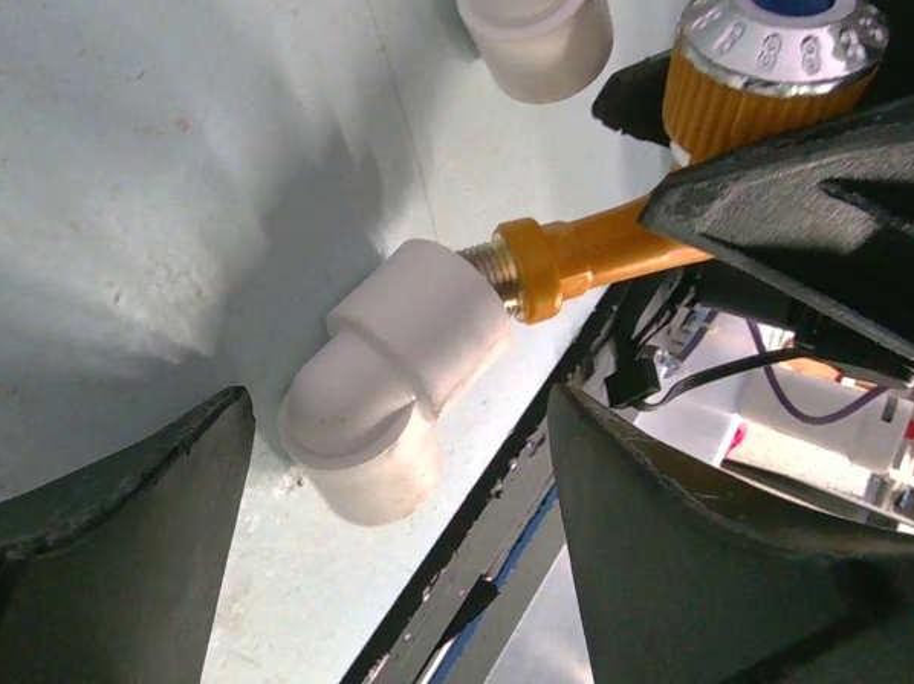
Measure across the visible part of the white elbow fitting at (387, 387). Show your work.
Real span ~ 6.7 cm
Endpoints: (328, 504), (455, 253)
Span in pixels = sqrt((455 - 328)**2 + (504 - 253)**2) = 281 px
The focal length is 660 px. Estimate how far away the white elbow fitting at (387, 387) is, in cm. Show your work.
Distance from the camera = focal length * real span / span in pixels = 660 * 6.7 / 281 = 15.7 cm
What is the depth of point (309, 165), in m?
0.147
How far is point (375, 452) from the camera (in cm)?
14.5
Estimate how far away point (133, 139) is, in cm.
11.3
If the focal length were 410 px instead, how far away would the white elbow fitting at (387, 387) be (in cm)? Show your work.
Distance from the camera = focal length * real span / span in pixels = 410 * 6.7 / 281 = 9.8 cm
